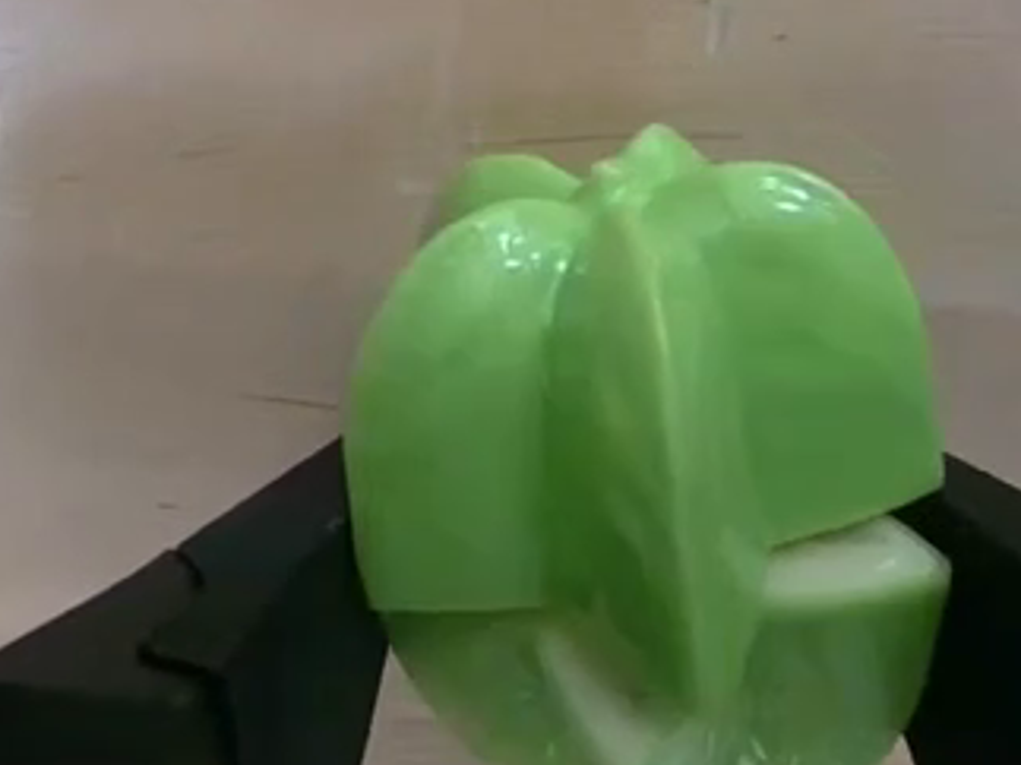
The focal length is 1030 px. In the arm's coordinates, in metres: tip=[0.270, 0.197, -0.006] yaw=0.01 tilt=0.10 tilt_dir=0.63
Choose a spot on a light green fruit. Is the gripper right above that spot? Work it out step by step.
Light green fruit: at (636, 478)
Where the gripper would land: (641, 476)
Offset right in the picture ~ -0.005 m
Offset up in the picture ~ 0.014 m
Picture right, in the arm's axes = (cos(yaw), sin(yaw)) = (cos(0.01), sin(0.01)) = (1.000, 0.010)
Picture up, in the arm's axes = (-sin(yaw), cos(yaw)) = (-0.010, 1.000)
Move = offset right * picture right + offset up * picture up = -0.005 * (1.000, 0.010) + 0.014 * (-0.010, 1.000) = (-0.005, 0.014) m
Target = tip + move = (0.270, 0.197) + (-0.005, 0.014) = (0.265, 0.211) m
Length of the move = sqrt((-0.005)**2 + 0.014**2) = 0.015 m
Lined up (within 0.02 m)? 0.015 < 0.02, so yes
